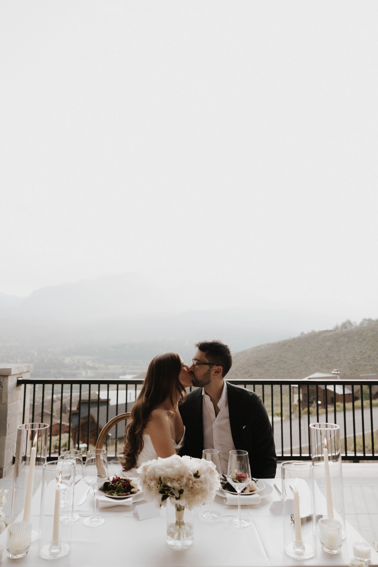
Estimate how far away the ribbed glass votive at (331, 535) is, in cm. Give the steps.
Endpoints: (329, 518), (331, 553)
True span ≈ 11.0 cm
Span in pixels = √((331 − 329)² + (553 − 518)²) = 35 px
Focal length ≈ 340 px
Distance from the camera = focal length × true span / span in pixels = 340 × 11.0 / 35 = 106.9 cm
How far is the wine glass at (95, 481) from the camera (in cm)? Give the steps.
Endpoints: (95, 449), (94, 527)
True span ≈ 28.2 cm
Span in pixels = √((95 − 94)² + (527 − 449)²) = 78 px
Distance from the camera = focal length × true span / span in pixels = 340 × 28.2 / 78 = 122.9 cm
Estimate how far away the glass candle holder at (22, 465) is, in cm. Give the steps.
Endpoints: (24, 423), (16, 520)
True span ≈ 30.1 cm
Span in pixels = √((24 − 16)² + (520 − 423)²) = 97 px
Distance from the camera = focal length × true span / span in pixels = 340 × 30.1 / 97 = 105.5 cm
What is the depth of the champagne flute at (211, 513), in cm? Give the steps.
Endpoints: (212, 448), (211, 520)
True span ≈ 26.4 cm
Span in pixels = √((212 − 211)² + (520 − 448)²) = 72 px
Distance from the camera = focal length × true span / span in pixels = 340 × 26.4 / 72 = 124.7 cm
